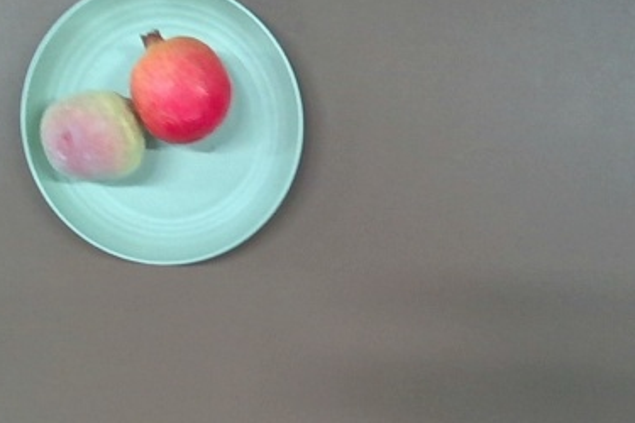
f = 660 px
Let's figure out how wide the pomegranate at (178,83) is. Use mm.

I'd put it at 75 mm.

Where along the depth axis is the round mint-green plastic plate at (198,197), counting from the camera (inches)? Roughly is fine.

Depth: 22 in.

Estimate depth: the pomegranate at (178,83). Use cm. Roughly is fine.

Looks like 47 cm.

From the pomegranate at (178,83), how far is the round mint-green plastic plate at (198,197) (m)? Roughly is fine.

My estimate is 0.11 m.

